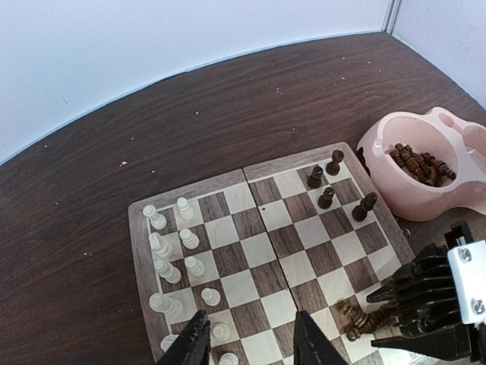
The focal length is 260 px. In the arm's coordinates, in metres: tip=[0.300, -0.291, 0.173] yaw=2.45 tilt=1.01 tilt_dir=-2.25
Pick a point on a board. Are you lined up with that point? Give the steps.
Board: at (279, 255)
Spot straight below the gripper: (254, 332)
Error right in the image ≈ 0.024 m
Error up in the image ≈ 0.074 m
Image right, in the arm's axes = (cos(yaw), sin(yaw)) = (cos(2.45), sin(2.45)) = (-0.770, 0.638)
Image up, in the arm's axes = (-sin(yaw), cos(yaw)) = (-0.638, -0.770)
Move = error right × image right + error up × image up = 0.024 × (-0.770, 0.638) + 0.074 × (-0.638, -0.770) = (-0.066, -0.042) m
Target = tip + move = (0.300, -0.291) + (-0.066, -0.042) = (0.234, -0.333) m
Distance to move = √((-0.066)² + (-0.042)²) = 0.078 m
Lined up (within 0.02 m)? 0.078 ≥ 0.02, so no
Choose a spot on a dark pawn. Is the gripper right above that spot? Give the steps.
Dark pawn: at (360, 212)
Spot straight below the gripper: (254, 332)
Error right in the image ≈ 0.111 m
Error up in the image ≈ 0.113 m
Image right, in the arm's axes = (cos(yaw), sin(yaw)) = (cos(2.45), sin(2.45)) = (-0.770, 0.638)
Image up, in the arm's axes = (-sin(yaw), cos(yaw)) = (-0.638, -0.770)
Move = error right × image right + error up × image up = 0.111 × (-0.770, 0.638) + 0.113 × (-0.638, -0.770) = (-0.158, -0.016) m
Target = tip + move = (0.300, -0.291) + (-0.158, -0.016) = (0.142, -0.307) m
Distance to move = √((-0.158)² + (-0.016)²) = 0.159 m
Lined up (within 0.02 m)? 0.159 ≥ 0.02, so no
